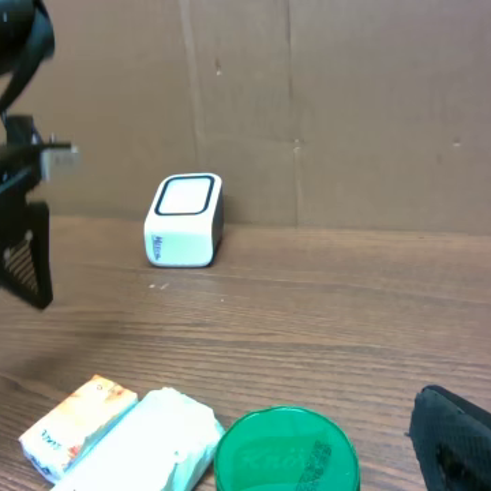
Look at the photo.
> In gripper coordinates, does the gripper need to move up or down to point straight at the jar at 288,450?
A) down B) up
A
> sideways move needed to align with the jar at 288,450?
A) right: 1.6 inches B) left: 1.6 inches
A
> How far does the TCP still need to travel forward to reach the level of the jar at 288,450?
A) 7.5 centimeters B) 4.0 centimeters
A
